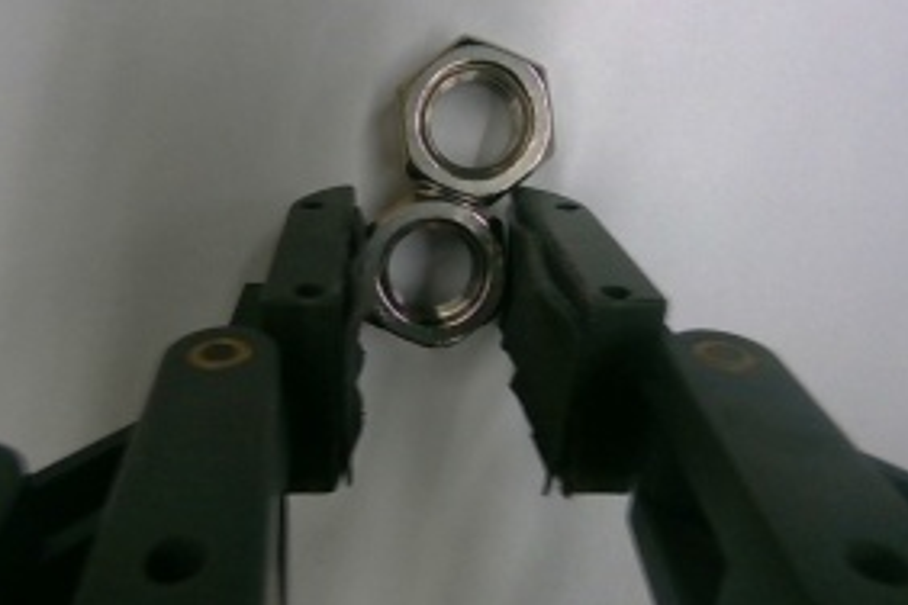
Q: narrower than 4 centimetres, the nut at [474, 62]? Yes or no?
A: Yes.
